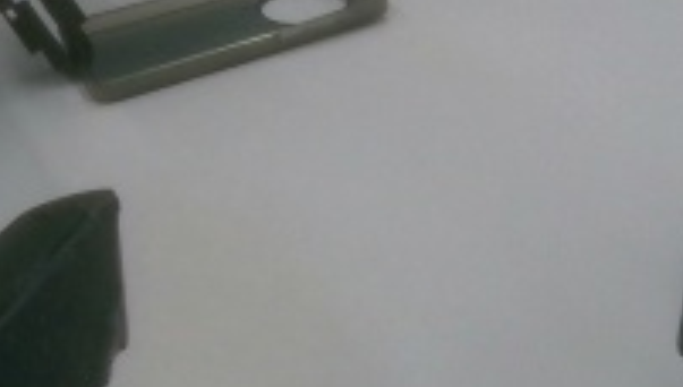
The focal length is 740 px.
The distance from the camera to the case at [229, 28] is 39.4 centimetres.
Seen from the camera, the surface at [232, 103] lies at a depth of 34.1 centimetres.
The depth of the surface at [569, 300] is 24.4 centimetres.
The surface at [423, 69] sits 36.0 centimetres from the camera.
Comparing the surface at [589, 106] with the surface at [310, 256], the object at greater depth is the surface at [589, 106].
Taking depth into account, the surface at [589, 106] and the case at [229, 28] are 18.9 centimetres apart.
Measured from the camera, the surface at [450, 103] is 33.6 centimetres away.
